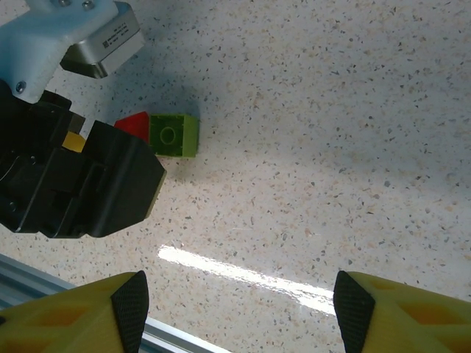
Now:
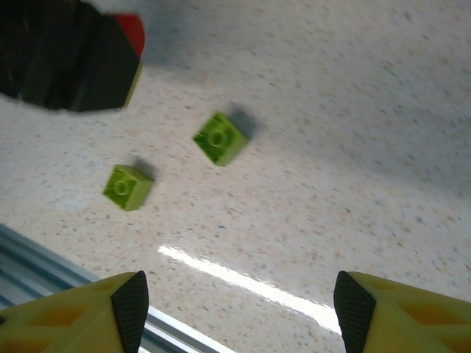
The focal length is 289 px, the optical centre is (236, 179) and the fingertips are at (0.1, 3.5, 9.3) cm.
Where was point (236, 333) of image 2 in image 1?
[216, 326]
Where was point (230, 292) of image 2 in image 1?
[206, 284]
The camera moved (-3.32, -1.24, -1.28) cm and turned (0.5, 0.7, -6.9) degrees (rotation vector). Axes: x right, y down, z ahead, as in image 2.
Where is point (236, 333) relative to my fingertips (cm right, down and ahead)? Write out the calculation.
Match in image 1: (216, 326)
Lens distortion: small
Corrected for the turn = (216, 326) rotated by (-0.5, -0.7, 6.9) degrees = (195, 326)
Shift in x = 195 - 236 = -41 px
Pixels from centre = 195 - 236 = -41 px
Depth = (focal length * move right - pixels from centre * move ahead) / shift = (289 * (-3.32) - (-41) * (-1.28)) / (-41) = (-959.48 - 52.48) / (-41) = -1011.96 / (-41) = 24.7 cm
Right of the camera = (x - centre x) * depth / focal length = (236 - 236) * 24.7 / 289 = 0.0 cm
Down from the camera = (y - centre y) * depth / focal length = (333 - 179) * 24.7 / 289 = 13.2 cm
Offset = (right, down, depth) - fingertips = (0.0, 13.2, 24.7) - (0.1, 3.5, 9.3) = (-0.1, 9.7, 15.4) cm
Between the fingers? no
